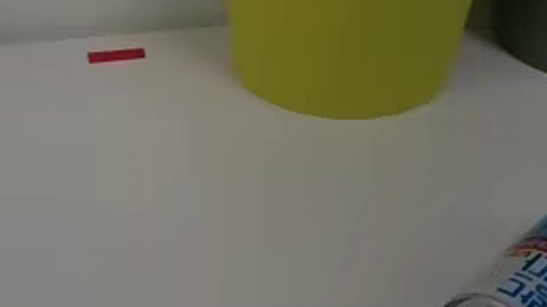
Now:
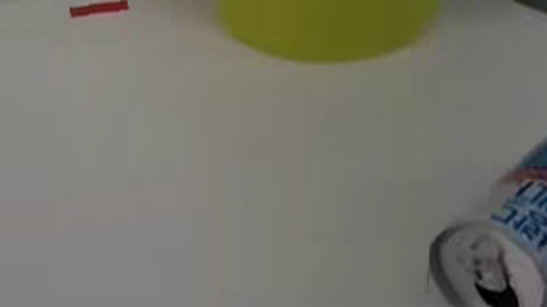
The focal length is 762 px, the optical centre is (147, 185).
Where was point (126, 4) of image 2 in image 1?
[143, 53]
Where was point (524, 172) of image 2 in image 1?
[531, 244]
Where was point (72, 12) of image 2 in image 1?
[90, 57]
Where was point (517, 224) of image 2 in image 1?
[523, 298]
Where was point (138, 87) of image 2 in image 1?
[152, 138]
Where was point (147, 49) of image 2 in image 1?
[162, 99]
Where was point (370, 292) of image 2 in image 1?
out of view
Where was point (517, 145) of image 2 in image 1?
[524, 212]
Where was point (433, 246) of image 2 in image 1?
out of view
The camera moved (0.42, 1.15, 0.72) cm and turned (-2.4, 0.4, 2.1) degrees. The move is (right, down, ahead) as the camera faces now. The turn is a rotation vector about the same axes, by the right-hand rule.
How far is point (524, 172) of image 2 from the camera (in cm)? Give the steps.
In image 1: (531, 244)
Lens distortion: small
Without the rotation = (531, 244) rotated by (2.4, -0.4, -2.1) degrees = (525, 198)
Disparity in y = 198 - 172 = 26 px
Pixels from centre = 198 - 185 = 13 px
Depth = (focal length · move down - pixels from centre · move ahead) / disparity = (762 · 1.15 - 13 · 0.72) / 26 = (876.3 - 9.36) / 26 = 866.94 / 26 = 33.3 cm
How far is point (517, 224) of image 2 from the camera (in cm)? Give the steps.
In image 1: (523, 298)
Lens distortion: small
Without the rotation = (523, 298) rotated by (2.4, -0.4, -2.1) degrees = (518, 252)
Disparity in y = 252 - 224 = 28 px
Pixels from centre = 252 - 185 = 67 px
Depth = (focal length · move down - pixels from centre · move ahead) / disparity = (762 · 1.15 - 67 · 0.72) / 28 = (876.3 - 48.24) / 28 = 828.06 / 28 = 29.6 cm
